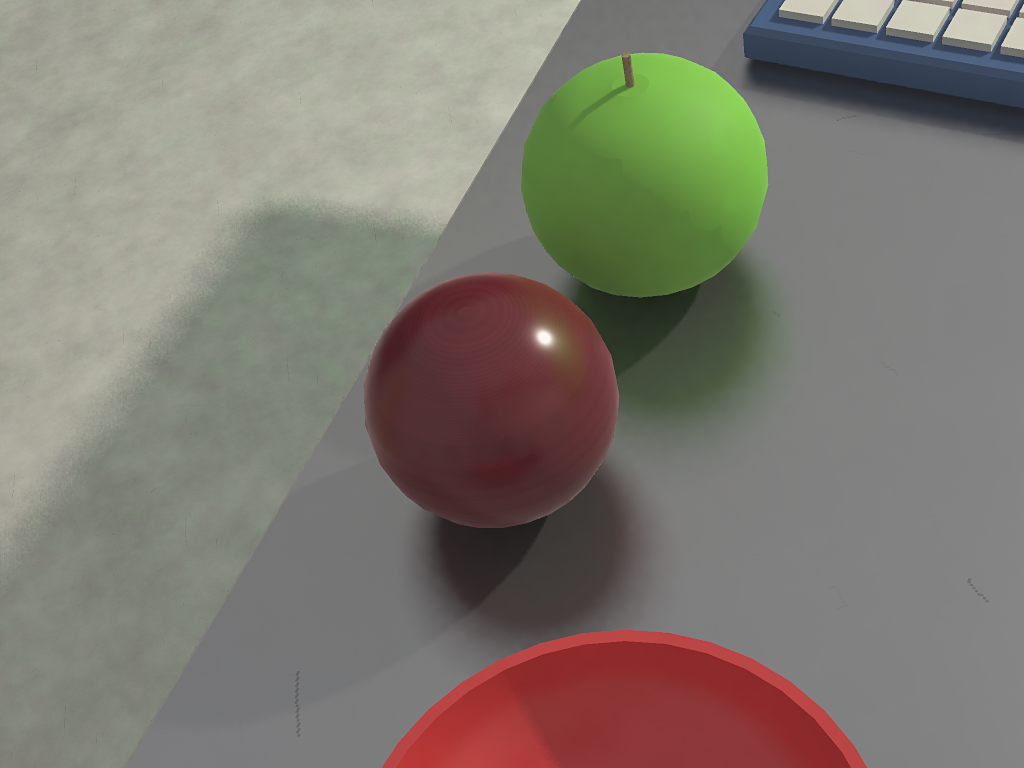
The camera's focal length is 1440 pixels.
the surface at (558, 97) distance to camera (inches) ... 16.3
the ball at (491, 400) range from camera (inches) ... 13.6
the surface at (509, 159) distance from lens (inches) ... 19.5
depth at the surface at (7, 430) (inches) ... 55.8
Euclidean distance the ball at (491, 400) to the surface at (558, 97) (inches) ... 4.4
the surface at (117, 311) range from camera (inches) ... 59.3
